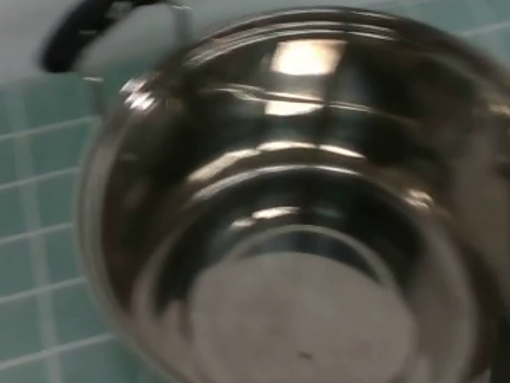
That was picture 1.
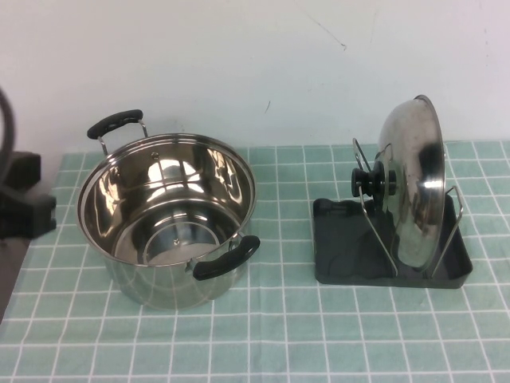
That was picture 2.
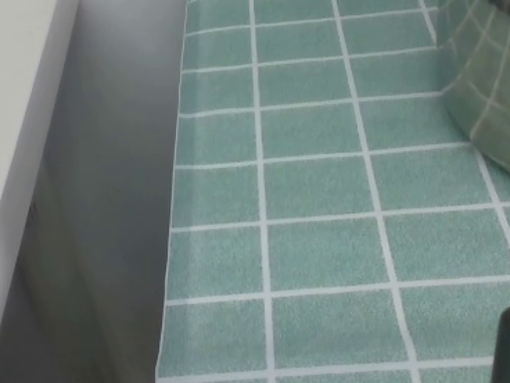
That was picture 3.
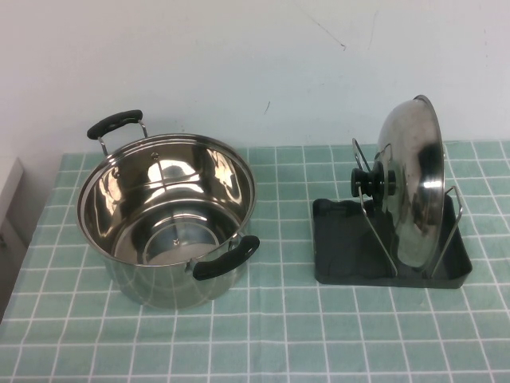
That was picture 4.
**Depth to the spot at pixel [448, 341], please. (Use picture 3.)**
~30.6 centimetres

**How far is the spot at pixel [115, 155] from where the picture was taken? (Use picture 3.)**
~68.7 centimetres

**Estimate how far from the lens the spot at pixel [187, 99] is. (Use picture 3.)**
~43.1 centimetres

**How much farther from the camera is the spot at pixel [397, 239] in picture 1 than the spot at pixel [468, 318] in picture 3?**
18.8 centimetres

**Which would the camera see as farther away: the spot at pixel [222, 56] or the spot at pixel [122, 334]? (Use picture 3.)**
the spot at pixel [122, 334]

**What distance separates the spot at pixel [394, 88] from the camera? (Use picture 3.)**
~42.2 centimetres

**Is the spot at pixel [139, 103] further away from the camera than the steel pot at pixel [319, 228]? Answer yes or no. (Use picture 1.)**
no

